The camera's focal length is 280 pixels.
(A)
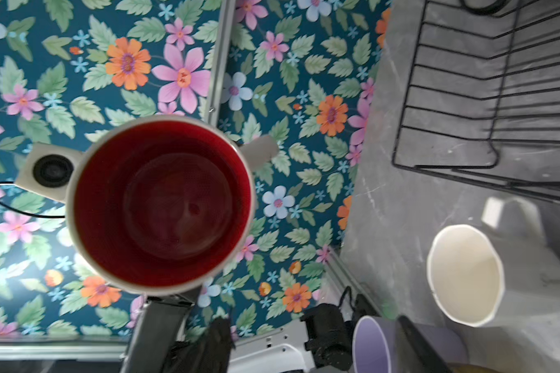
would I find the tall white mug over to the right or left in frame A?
right
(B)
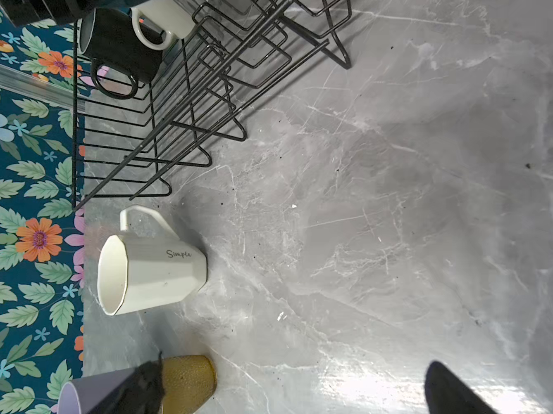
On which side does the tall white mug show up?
left
